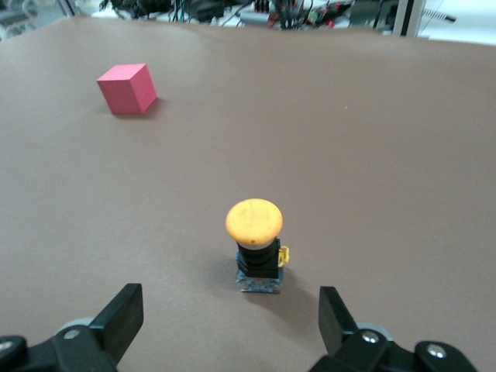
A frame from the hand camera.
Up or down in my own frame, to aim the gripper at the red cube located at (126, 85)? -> Move up.
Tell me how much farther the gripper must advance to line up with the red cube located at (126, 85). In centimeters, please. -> Something like 30.8 cm.
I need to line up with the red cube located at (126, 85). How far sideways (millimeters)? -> About 179 mm left, I think.
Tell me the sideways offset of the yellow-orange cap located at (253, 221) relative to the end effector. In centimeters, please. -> My estimate is 1.2 cm right.
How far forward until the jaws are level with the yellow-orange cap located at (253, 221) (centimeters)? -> About 3.0 cm along the axis.
